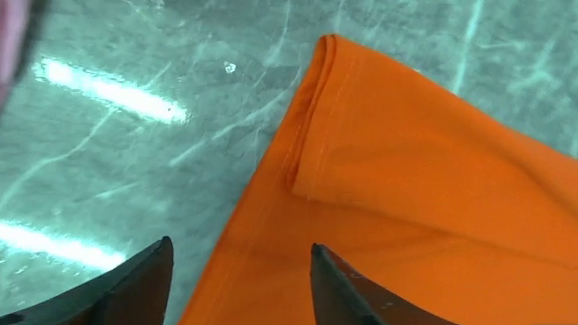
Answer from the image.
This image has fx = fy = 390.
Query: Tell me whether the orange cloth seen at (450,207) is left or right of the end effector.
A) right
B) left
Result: A
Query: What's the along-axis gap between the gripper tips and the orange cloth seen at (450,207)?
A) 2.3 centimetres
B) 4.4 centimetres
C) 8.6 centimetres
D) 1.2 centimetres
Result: C
